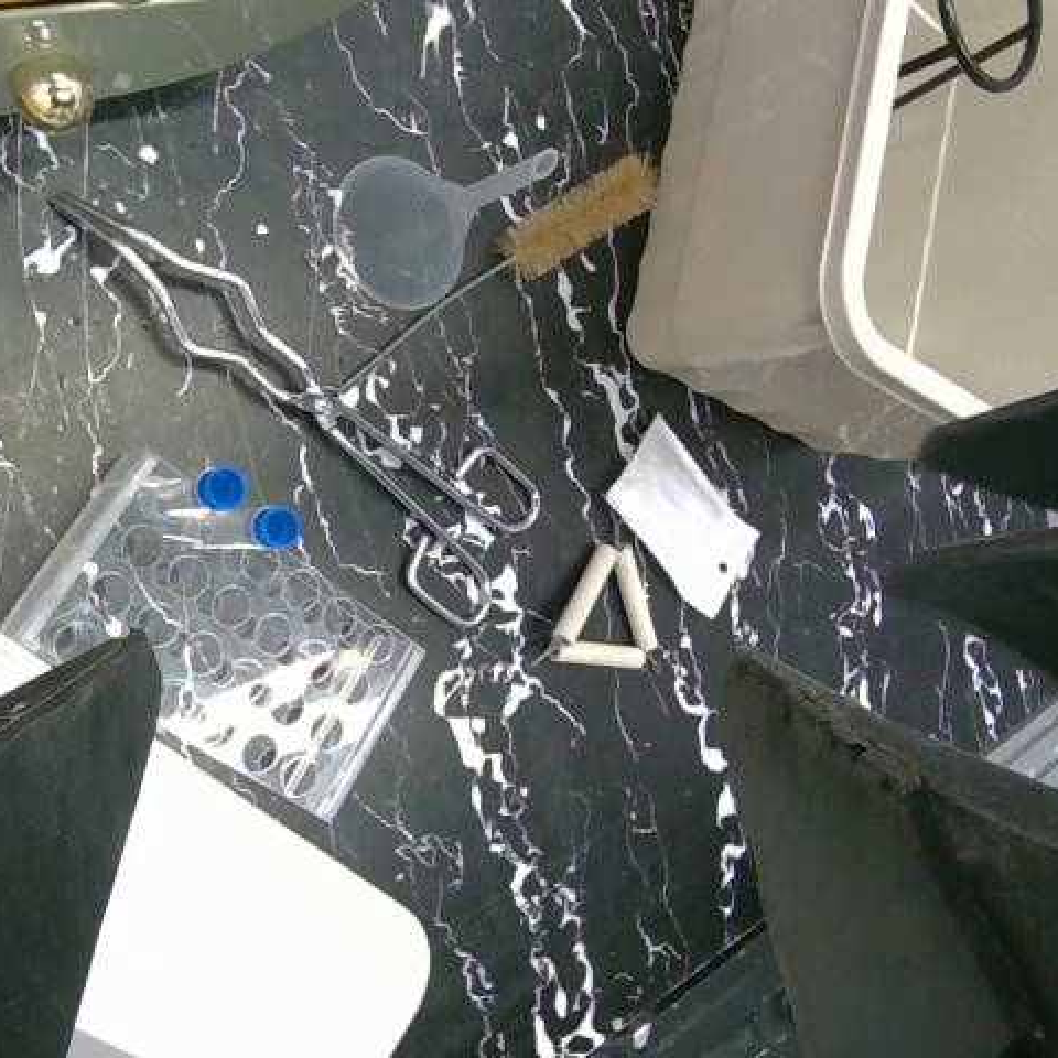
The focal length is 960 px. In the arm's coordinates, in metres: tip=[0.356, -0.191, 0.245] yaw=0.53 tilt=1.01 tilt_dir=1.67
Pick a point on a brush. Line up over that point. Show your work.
Brush: pixel (543, 241)
Where the gripper would land: (94, 587)
Error right in the image ≈ 0.189 m
Error up in the image ≈ 0.149 m
Image right, in the arm's axes = (cos(yaw), sin(yaw)) = (cos(0.53), sin(0.53)) = (0.863, 0.506)
Image up, in the arm's axes = (-sin(yaw), cos(yaw)) = (-0.506, 0.863)
Move = error right × image right + error up × image up = 0.189 × (0.863, 0.506) + 0.149 × (-0.506, 0.863) = (0.088, 0.224) m
New position = tip + move = (0.356, -0.191) + (0.088, 0.224) = (0.444, 0.033) m
Length of the move = √(0.088² + 0.224²) = 0.241 m
Lined up before the move (within 0.02 m)? 0.241 ≥ 0.02, so no
